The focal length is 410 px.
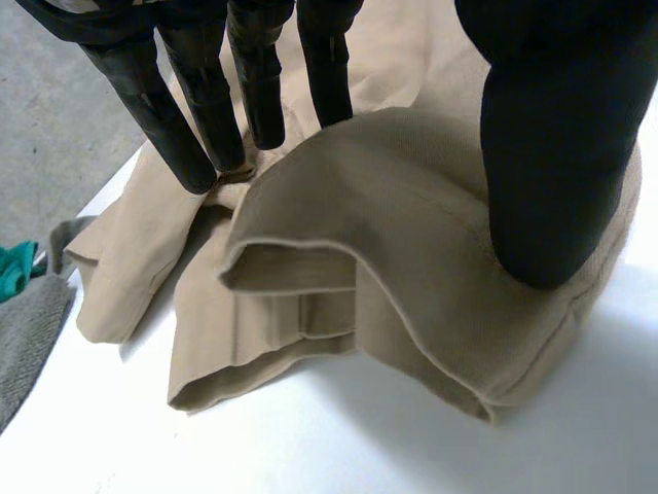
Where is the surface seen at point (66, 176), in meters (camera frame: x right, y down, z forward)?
(-0.410, -0.115, 0.623)

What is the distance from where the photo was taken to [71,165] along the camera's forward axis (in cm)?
62.3

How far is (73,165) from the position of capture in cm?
62.5

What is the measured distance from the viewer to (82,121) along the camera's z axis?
619mm

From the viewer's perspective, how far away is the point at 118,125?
2.124ft

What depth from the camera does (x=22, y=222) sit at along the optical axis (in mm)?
604

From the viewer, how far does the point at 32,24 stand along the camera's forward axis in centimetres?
56.0

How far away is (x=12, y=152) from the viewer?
579 mm

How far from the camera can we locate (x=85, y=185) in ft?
2.101

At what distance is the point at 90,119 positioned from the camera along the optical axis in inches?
24.59
